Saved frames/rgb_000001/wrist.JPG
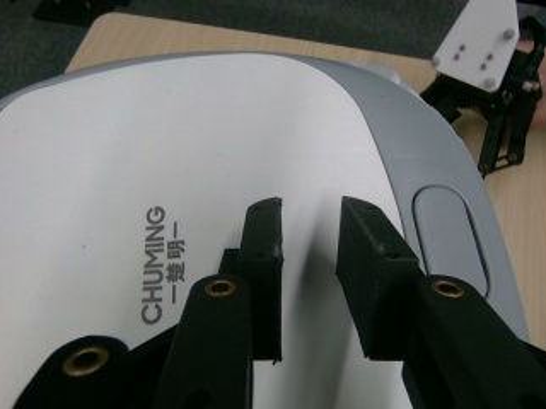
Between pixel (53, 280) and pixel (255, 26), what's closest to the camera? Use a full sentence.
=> Weighing pixel (53, 280) against pixel (255, 26) for camera distance, the nearer is pixel (53, 280).
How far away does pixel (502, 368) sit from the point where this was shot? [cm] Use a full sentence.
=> The distance from the camera to pixel (502, 368) comes out to 5.1 cm.
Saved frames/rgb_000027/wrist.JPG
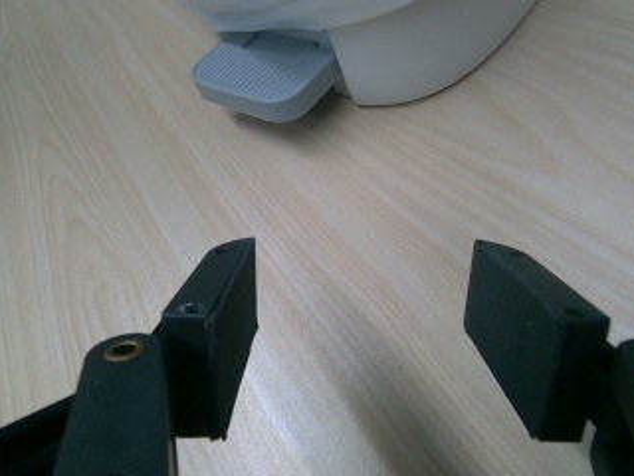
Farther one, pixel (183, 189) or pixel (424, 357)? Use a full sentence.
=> Of pixel (183, 189) and pixel (424, 357), the one with the larger depth is pixel (183, 189).
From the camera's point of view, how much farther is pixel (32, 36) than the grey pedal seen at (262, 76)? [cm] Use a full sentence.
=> The distance from the camera to pixel (32, 36) exceeds that to the grey pedal seen at (262, 76) by 16.6 cm.
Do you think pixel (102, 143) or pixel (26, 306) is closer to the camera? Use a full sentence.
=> Comparing how far pixel (102, 143) and pixel (26, 306) are from the camera, the nearer is pixel (26, 306).
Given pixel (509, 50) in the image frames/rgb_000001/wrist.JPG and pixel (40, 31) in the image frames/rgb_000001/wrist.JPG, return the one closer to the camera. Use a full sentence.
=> For pixel (509, 50) in the image frames/rgb_000001/wrist.JPG versus pixel (40, 31) in the image frames/rgb_000001/wrist.JPG, closer to the camera is pixel (509, 50) in the image frames/rgb_000001/wrist.JPG.
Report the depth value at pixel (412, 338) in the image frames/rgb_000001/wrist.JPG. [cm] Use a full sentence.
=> Measured from the camera, pixel (412, 338) in the image frames/rgb_000001/wrist.JPG is 7.2 cm away.
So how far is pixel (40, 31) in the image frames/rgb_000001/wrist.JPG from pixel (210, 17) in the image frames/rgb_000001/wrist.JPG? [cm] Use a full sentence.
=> A straight line from pixel (40, 31) in the image frames/rgb_000001/wrist.JPG to pixel (210, 17) in the image frames/rgb_000001/wrist.JPG would be 67.0 cm long.
